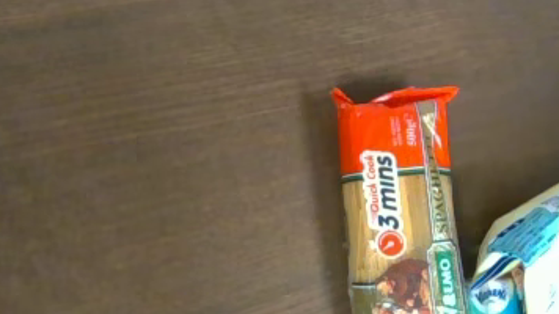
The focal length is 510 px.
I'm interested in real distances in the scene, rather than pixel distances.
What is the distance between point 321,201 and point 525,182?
177 millimetres

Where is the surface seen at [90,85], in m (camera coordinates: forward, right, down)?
(0.378, -0.138, -0.052)

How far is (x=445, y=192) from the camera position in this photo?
36.8 cm

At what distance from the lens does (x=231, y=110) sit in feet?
1.284

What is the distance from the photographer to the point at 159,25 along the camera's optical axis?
39.5cm

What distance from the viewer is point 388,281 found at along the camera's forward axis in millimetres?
349

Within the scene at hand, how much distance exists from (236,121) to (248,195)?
57mm

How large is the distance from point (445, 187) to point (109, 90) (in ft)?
0.841

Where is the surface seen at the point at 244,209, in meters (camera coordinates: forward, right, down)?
(0.378, -0.026, 0.039)

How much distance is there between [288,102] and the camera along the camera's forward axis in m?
0.400

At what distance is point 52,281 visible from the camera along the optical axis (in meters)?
0.347

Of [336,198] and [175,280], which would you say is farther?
[336,198]

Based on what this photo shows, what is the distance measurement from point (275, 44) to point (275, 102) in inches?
1.88

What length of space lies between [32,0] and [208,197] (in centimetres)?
19.5

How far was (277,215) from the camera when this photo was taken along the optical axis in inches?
15.00

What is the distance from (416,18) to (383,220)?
18.5 cm

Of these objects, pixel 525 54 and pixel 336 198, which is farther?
pixel 525 54

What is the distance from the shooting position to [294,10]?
41.6 cm

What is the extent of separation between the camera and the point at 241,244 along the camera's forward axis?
1.222ft

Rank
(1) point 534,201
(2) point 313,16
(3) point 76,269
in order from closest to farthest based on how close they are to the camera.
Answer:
(3) point 76,269 → (1) point 534,201 → (2) point 313,16

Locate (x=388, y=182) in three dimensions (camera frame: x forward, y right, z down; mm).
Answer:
(359, 77, 18)

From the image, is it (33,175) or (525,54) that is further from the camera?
(525,54)

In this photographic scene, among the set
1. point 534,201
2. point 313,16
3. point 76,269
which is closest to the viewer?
point 76,269
